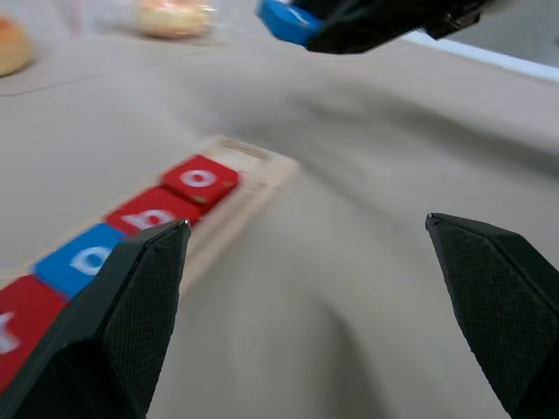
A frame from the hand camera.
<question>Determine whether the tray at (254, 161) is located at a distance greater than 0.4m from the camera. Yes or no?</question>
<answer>No.</answer>
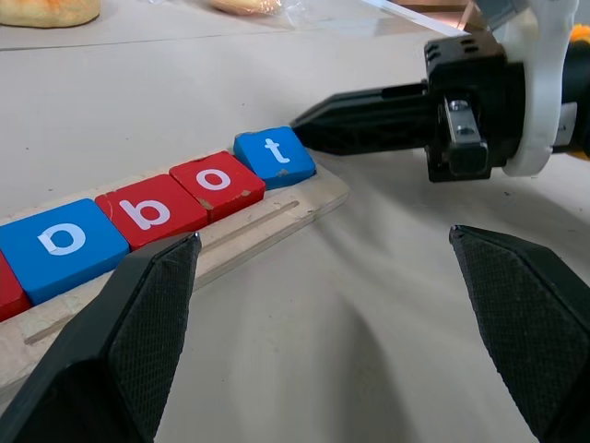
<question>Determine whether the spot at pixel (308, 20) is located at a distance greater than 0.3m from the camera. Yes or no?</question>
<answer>Yes.</answer>
